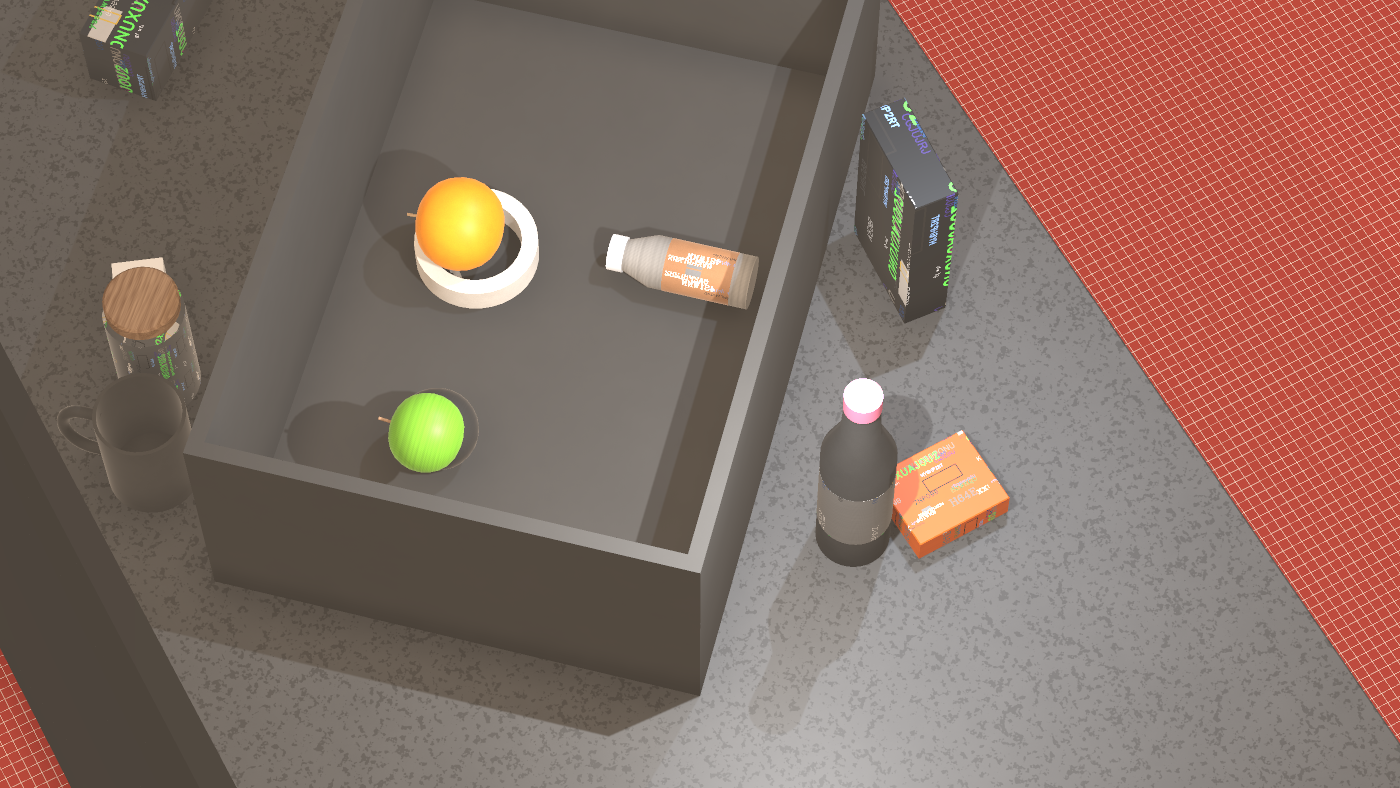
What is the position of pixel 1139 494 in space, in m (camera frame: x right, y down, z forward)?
(0.355, 0.081, 3.153)

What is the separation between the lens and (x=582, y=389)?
3.19 metres

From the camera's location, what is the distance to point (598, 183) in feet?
10.79

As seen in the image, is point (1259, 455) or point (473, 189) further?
point (1259, 455)

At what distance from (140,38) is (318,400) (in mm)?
354

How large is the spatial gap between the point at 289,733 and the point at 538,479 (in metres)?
0.29

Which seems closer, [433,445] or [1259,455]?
[433,445]

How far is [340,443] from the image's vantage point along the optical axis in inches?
124.85

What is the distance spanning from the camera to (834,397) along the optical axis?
3196mm

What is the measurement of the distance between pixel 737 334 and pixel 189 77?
53.3 centimetres

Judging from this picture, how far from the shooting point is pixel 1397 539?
3.98 meters

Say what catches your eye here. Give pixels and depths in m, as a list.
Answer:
- jar (150, 328): 3.067 m

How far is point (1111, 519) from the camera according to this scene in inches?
123.71

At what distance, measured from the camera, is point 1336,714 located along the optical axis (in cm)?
306.1

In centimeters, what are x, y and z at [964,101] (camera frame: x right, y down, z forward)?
(28.7, -31.7, 423.0)

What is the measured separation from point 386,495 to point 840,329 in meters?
0.49

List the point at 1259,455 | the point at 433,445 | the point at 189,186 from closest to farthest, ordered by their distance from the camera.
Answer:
the point at 433,445 < the point at 189,186 < the point at 1259,455

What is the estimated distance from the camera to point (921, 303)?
3210 mm
